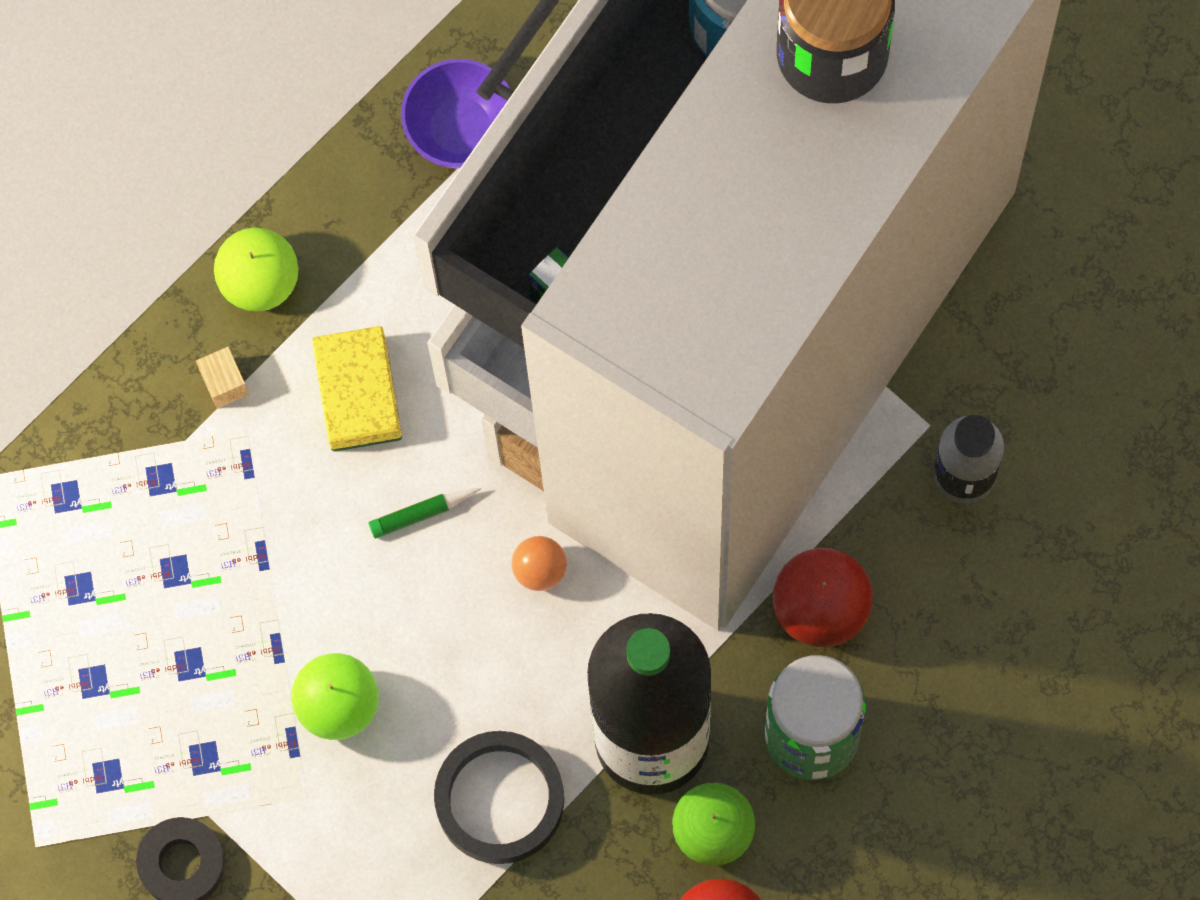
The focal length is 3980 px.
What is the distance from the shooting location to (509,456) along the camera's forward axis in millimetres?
3050

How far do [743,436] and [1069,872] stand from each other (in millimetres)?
602

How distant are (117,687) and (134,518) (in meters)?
0.14

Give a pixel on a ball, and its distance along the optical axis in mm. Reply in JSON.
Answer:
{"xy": [539, 563], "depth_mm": 3038}

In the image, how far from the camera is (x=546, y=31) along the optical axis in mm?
3201

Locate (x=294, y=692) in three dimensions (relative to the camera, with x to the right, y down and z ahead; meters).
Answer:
(-0.232, 0.184, 3.013)

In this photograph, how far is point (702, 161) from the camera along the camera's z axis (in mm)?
2619

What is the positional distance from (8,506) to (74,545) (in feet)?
0.20

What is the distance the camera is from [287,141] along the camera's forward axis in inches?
161.89

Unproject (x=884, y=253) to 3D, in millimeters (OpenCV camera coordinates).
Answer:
(192, -133, 2686)

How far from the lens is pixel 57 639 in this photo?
3.07 metres

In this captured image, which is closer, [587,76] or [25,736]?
[587,76]

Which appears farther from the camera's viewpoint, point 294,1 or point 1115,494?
point 294,1

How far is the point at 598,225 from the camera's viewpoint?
260.9 cm

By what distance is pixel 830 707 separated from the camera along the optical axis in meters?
2.91

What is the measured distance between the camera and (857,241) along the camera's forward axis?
260.2 cm

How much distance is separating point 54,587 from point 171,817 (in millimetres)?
205

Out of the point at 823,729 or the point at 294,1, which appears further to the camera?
the point at 294,1
